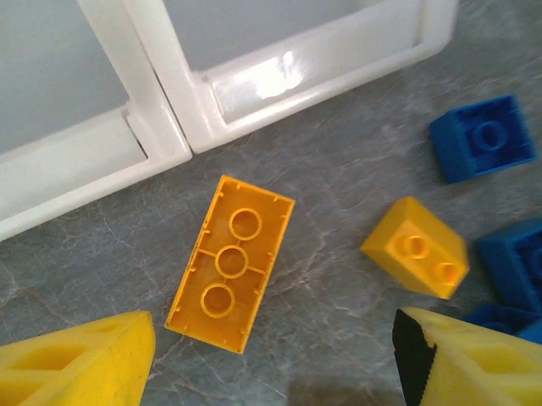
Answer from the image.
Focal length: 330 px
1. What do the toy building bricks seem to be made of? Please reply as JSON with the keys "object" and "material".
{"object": "toy building bricks", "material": "plastic"}
2. How far does the bin wall near (296,80) sit from the surface at (36,85), in centimeters? Digits only.
12.3
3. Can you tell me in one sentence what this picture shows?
A gripper with yellow fingers is open above a dark grey, marbled surface scattered with yellow-orange and blue toy building bricks, with white-rimmed containers along the top.
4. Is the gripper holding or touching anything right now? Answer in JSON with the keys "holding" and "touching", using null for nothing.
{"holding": null, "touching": null}
5. How much distance separates the camera from the surface at (191,393), in centimeters? Digits only.
14.6
